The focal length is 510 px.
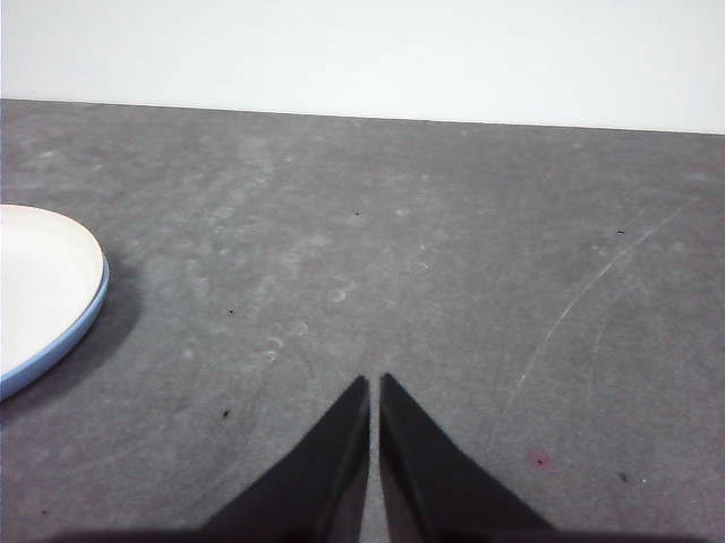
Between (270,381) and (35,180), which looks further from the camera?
(35,180)

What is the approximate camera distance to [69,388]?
28.1 cm

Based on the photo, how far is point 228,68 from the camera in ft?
2.194

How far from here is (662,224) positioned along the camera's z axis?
1.455 feet

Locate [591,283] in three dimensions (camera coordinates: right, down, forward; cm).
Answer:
(15.8, 1.0, 36.8)

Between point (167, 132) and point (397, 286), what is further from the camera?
point (167, 132)

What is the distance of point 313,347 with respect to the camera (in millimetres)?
309

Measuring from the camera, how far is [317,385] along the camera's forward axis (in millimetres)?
284

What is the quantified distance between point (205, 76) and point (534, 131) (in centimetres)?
43.3

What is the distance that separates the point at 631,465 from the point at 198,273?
0.297 metres

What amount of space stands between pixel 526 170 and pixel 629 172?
0.106 metres

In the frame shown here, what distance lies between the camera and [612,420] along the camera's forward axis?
26.5 cm

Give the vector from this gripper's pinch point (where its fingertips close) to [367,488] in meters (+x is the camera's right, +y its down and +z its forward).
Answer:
(-0.003, 0.069, 0.108)

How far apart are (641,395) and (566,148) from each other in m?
0.389

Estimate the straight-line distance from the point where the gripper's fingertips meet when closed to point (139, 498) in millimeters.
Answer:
163

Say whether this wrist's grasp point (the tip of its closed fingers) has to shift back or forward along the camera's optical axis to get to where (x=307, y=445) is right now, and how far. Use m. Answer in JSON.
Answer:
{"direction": "back", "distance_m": 0.035}

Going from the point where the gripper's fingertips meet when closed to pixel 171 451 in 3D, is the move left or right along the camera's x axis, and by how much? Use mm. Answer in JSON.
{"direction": "left", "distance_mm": 97}

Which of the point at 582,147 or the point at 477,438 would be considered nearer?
the point at 477,438

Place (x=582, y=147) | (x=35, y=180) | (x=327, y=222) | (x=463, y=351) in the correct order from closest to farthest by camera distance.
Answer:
(x=463, y=351), (x=327, y=222), (x=35, y=180), (x=582, y=147)

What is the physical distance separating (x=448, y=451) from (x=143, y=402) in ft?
0.769

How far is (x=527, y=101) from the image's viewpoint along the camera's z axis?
2.130 ft

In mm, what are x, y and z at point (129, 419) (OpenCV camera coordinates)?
(-124, 77, 264)

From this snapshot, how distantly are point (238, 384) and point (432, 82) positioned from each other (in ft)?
1.631

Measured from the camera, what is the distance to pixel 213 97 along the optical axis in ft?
2.279

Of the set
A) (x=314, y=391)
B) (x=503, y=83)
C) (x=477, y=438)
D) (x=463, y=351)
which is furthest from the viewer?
(x=503, y=83)

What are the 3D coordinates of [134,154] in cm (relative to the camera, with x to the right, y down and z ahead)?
(-26.6, -13.0, 57.5)

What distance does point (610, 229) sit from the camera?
1.427 ft
